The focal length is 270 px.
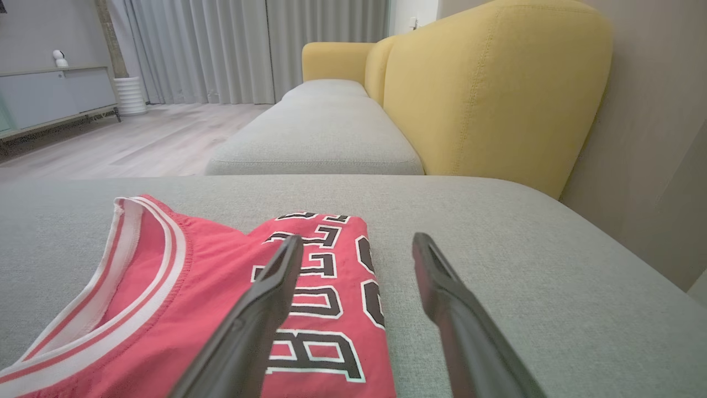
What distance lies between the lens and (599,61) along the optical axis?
0.505 metres

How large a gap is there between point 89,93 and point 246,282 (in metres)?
3.200

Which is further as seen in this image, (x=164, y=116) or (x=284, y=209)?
(x=164, y=116)

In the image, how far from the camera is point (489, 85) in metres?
0.530

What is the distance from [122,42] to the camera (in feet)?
9.673

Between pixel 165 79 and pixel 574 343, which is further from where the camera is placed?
pixel 165 79

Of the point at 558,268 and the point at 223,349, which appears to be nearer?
the point at 223,349

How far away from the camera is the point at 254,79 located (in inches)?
137.02

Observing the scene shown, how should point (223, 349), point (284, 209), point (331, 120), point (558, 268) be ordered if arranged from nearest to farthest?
point (223, 349)
point (558, 268)
point (284, 209)
point (331, 120)

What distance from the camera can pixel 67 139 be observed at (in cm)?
206.6

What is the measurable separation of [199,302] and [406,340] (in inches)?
5.82

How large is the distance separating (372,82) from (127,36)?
10.677ft

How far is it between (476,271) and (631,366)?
4.97 inches

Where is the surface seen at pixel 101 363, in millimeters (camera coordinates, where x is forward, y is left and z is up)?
(150, 145, -82)

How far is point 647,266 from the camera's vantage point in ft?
0.951

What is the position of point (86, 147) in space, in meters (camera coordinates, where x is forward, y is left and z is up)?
(1.854, 1.892, 0.520)

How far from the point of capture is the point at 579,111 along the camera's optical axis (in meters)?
0.552

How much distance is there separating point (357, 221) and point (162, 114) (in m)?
3.544

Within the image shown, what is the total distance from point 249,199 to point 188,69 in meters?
4.076

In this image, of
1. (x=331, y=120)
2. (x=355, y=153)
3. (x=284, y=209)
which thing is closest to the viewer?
(x=284, y=209)

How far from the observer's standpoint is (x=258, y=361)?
0.070 metres

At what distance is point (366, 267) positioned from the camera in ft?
0.702

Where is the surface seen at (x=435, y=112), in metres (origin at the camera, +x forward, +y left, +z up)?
(0.685, -0.205, 0.274)
